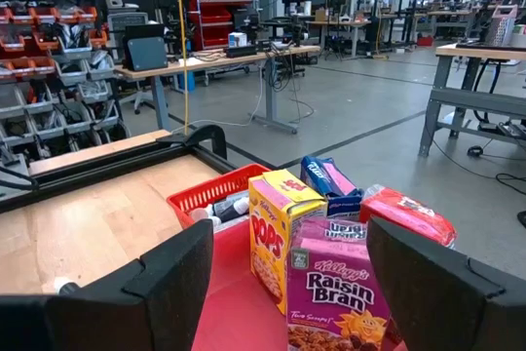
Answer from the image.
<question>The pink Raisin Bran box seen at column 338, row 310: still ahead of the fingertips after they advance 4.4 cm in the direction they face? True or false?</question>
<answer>true</answer>
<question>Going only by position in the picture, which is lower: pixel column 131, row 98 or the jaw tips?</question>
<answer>the jaw tips</answer>
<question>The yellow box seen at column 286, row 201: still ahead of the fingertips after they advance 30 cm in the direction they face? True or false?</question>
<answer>false</answer>
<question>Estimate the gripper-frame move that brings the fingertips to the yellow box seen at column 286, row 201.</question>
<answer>right: 1.3 cm; down: 5.6 cm; forward: 14.5 cm</answer>
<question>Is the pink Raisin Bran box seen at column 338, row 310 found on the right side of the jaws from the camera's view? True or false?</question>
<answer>true</answer>
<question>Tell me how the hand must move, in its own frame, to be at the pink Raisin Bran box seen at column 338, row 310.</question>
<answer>right: 4.8 cm; down: 11.7 cm; forward: 8.6 cm</answer>
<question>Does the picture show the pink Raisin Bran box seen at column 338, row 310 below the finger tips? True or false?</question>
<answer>true</answer>
